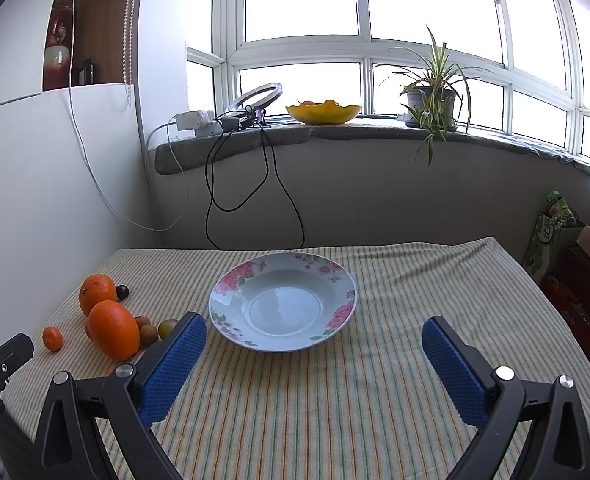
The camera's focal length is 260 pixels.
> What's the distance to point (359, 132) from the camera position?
It's about 0.536 meters away.
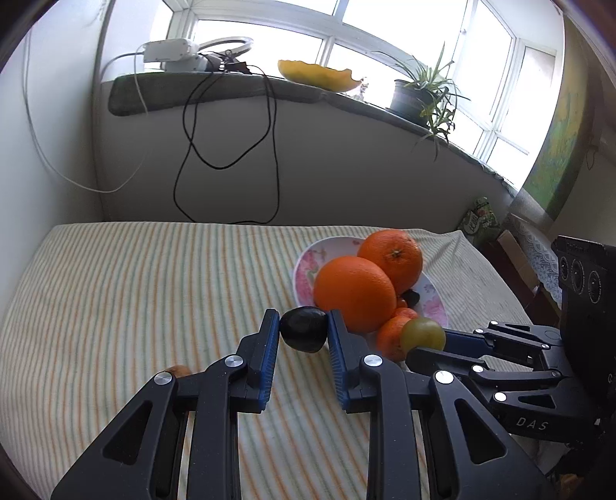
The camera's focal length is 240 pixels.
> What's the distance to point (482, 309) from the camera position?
It's about 0.298 meters away.
